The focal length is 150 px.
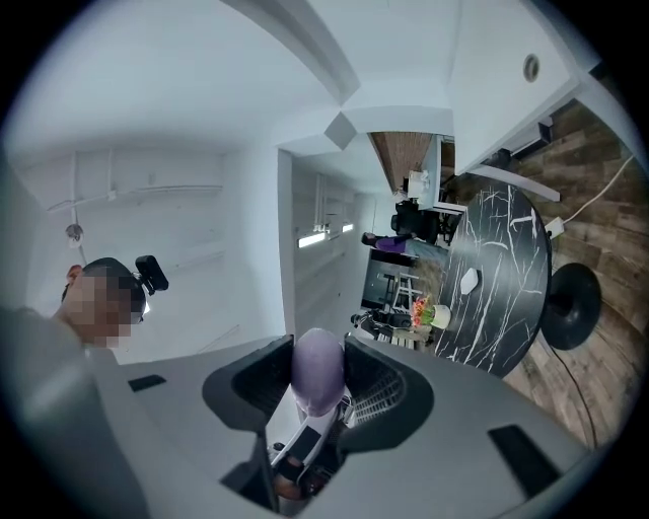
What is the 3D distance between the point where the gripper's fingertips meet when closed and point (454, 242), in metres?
0.99

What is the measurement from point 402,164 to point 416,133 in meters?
1.24

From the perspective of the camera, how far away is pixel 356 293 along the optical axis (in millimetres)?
7293

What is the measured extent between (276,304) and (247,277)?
22.03 inches

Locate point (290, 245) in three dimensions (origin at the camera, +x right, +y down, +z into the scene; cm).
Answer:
(-35.4, -17.0, 168.5)

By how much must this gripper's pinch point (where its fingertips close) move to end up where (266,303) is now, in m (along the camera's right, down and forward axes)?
(-0.744, 0.520, 1.842)

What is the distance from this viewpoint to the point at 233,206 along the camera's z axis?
1683 mm

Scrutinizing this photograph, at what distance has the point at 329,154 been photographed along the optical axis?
190.5cm

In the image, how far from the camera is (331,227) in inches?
166.28

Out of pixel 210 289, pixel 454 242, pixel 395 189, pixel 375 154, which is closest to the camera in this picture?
pixel 454 242

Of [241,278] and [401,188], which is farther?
[401,188]

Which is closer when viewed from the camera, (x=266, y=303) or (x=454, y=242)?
(x=454, y=242)

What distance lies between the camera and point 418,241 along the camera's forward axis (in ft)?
6.35

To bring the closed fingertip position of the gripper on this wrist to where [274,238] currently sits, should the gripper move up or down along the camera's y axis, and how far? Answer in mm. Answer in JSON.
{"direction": "up", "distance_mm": 282}

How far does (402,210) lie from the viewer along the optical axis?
8.398 ft

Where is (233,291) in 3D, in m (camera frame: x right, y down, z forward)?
(-1.450, 0.500, 2.285)

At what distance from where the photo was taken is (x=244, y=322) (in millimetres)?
2471

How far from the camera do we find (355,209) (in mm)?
6307

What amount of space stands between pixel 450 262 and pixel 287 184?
150.7 centimetres

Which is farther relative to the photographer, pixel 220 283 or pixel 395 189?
pixel 395 189

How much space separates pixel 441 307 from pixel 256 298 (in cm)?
209.2

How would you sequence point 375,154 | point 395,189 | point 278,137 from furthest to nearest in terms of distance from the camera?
point 395,189 > point 375,154 > point 278,137

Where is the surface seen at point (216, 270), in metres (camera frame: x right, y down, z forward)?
(-1.590, 0.138, 2.037)

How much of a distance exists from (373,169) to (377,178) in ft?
2.73

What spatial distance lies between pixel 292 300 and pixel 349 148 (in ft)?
6.76

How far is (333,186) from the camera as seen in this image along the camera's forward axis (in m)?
4.32

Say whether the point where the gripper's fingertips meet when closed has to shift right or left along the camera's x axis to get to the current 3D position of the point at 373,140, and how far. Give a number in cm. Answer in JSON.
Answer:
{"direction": "right", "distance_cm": 60.6}
